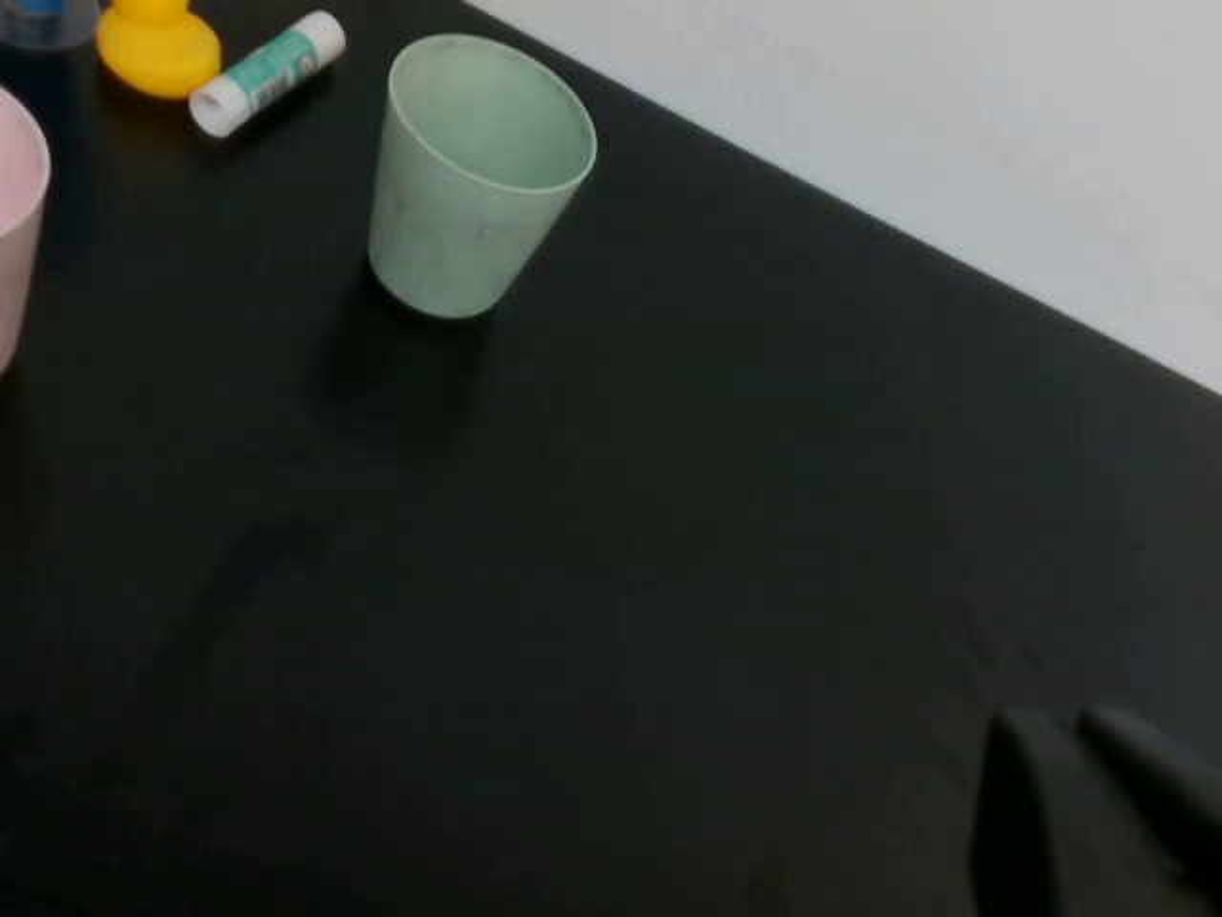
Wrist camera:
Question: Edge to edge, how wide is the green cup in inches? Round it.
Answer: 3 in.

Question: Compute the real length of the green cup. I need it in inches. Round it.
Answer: 5 in.

